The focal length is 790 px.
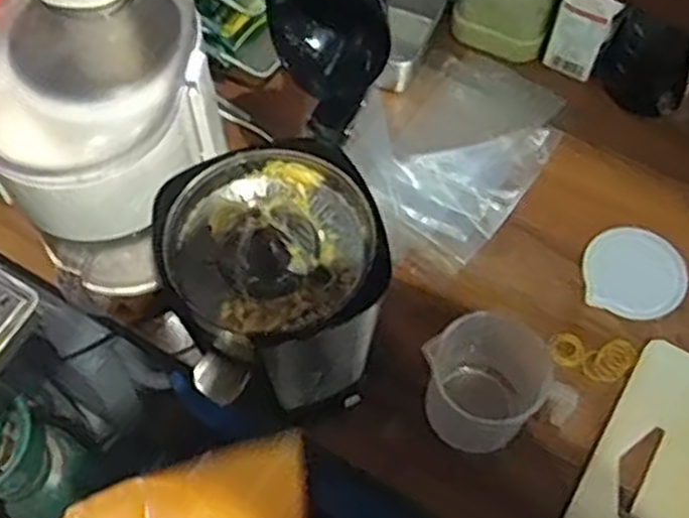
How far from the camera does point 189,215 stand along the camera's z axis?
611mm

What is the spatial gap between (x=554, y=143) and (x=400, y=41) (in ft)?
0.769

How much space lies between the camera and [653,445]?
724 mm

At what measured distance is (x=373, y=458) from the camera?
71.9 centimetres

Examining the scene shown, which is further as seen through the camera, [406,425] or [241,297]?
[406,425]

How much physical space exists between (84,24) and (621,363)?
56.8cm

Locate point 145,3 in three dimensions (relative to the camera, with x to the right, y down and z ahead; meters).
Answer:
(-0.166, -0.213, 0.658)

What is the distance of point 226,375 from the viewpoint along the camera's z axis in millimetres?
597

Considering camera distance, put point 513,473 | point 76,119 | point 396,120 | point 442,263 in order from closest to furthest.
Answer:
1. point 76,119
2. point 513,473
3. point 442,263
4. point 396,120

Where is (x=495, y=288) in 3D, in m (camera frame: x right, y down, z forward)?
(0.151, 0.030, 0.799)

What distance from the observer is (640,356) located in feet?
2.504

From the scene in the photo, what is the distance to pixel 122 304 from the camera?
30.81 inches

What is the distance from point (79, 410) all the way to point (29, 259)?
689 millimetres

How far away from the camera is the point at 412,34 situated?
3.152ft

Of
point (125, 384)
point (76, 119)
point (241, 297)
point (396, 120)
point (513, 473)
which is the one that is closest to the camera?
point (241, 297)

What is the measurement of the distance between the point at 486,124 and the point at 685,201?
9.08 inches

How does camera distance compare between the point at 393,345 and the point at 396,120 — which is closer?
the point at 393,345

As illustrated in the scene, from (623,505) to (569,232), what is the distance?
278mm

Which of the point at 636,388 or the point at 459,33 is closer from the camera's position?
the point at 636,388

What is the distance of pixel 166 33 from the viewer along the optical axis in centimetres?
67.5

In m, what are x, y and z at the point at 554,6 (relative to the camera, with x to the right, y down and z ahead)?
(0.222, -0.267, 0.851)

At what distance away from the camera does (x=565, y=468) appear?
0.711 m

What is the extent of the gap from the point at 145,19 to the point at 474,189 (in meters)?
0.379
